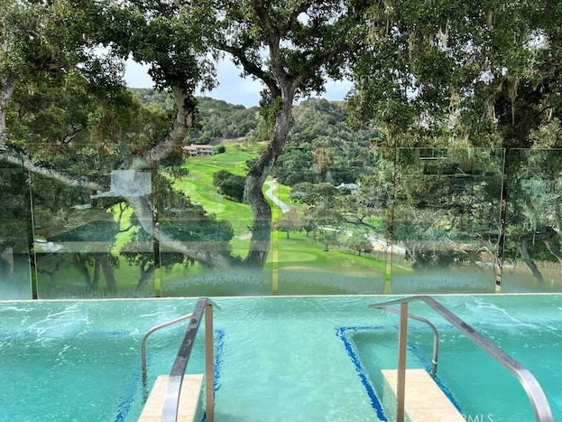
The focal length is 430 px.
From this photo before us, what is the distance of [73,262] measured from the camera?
194 inches

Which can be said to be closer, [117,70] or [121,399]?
[121,399]

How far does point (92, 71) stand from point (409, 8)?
451 cm

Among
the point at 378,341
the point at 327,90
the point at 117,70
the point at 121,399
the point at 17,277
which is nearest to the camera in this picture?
the point at 121,399

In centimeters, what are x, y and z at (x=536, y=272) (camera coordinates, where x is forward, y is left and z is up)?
(529, -311, -75)

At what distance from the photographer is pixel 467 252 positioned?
5.29 m

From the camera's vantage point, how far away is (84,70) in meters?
6.34

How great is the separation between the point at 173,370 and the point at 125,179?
3.76 metres

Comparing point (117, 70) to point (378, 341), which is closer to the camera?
point (378, 341)

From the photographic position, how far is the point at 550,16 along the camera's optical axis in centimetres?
601

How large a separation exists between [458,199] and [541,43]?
3.10 meters

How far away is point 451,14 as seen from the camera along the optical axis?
212 inches

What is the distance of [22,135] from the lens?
8.34 meters

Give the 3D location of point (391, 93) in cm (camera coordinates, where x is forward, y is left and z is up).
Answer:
(578, -148, 156)

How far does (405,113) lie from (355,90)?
39.9 inches

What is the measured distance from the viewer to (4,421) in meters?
2.66

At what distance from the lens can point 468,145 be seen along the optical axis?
6.20 meters

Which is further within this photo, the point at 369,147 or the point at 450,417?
the point at 369,147

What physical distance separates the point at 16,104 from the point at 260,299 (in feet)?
22.5

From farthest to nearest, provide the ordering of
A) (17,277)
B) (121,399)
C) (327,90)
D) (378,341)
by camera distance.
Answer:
(327,90)
(17,277)
(378,341)
(121,399)

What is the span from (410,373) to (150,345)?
7.09 feet

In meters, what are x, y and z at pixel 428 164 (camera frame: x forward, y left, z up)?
(5.09, -1.73, 0.54)

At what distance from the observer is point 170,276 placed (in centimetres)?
504
